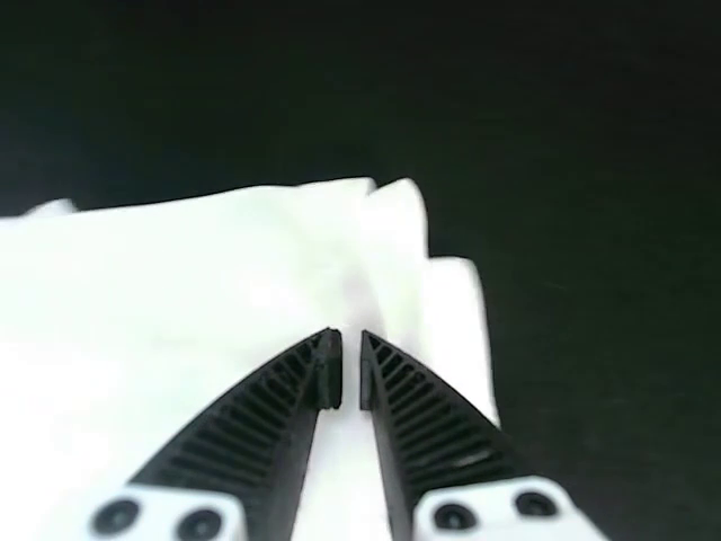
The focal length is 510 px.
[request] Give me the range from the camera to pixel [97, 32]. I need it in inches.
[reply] 6.6
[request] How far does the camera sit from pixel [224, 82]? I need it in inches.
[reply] 6.5
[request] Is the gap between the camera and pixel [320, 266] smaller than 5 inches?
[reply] No
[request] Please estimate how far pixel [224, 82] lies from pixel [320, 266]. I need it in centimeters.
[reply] 6.8
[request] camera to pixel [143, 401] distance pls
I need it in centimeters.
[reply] 14.1
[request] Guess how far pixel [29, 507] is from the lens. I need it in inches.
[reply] 5.8
